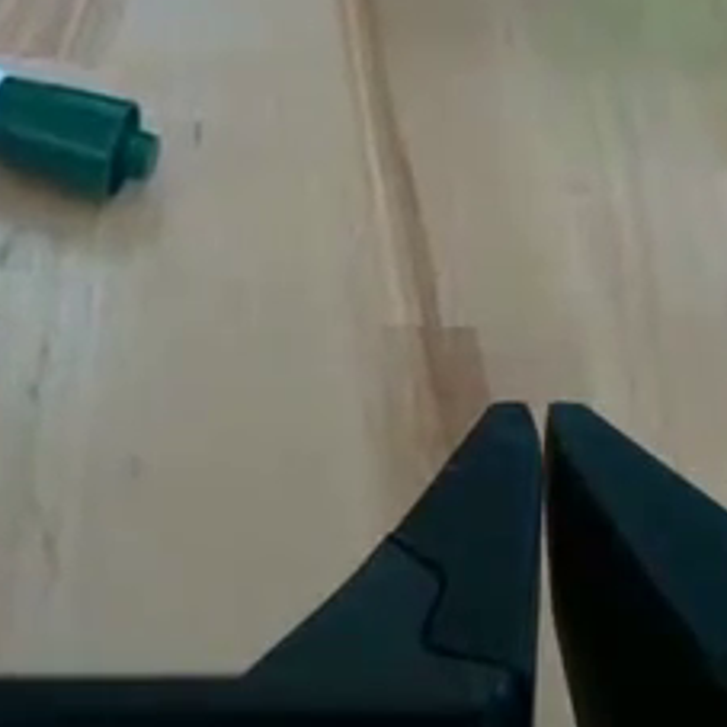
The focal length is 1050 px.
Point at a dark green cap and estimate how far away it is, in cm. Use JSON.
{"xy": [68, 139], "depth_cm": 18.1}
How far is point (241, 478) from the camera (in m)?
0.165
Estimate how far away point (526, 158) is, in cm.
22.9
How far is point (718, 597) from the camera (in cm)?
6.7
